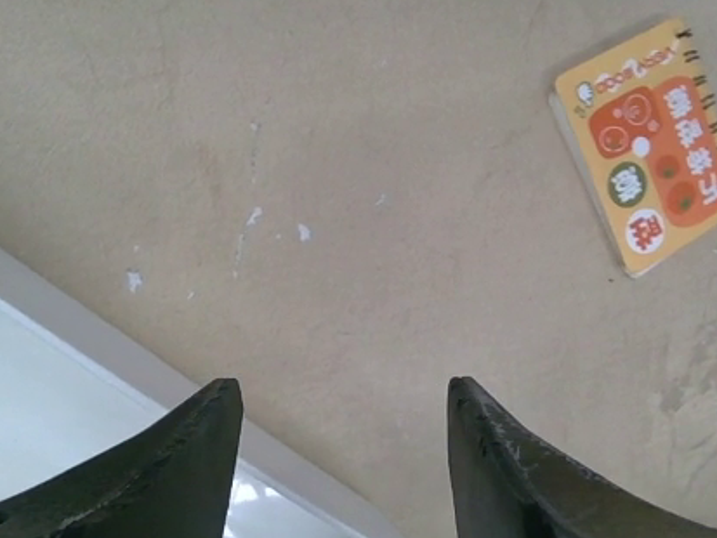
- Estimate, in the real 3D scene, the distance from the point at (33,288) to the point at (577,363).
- Approximately 0.244 meters.
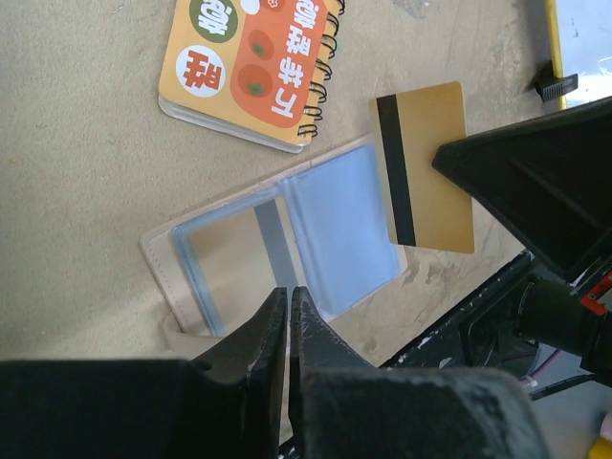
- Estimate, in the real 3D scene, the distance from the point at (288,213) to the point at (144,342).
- Approximately 0.100 meters.
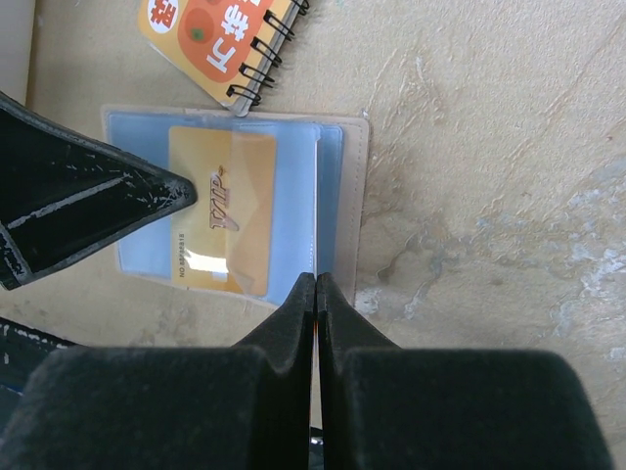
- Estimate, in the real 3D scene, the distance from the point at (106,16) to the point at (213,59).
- Approximately 0.090 meters.
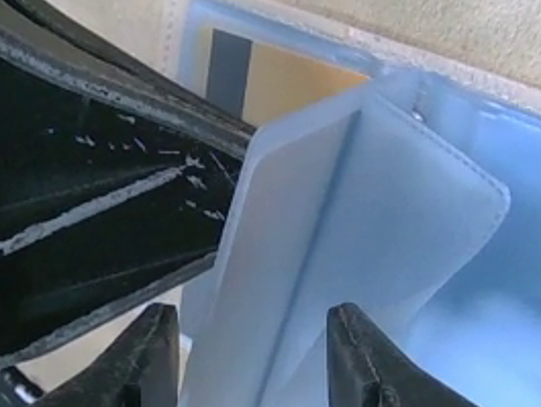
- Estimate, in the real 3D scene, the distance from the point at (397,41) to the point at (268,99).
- Approximately 0.039 meters.
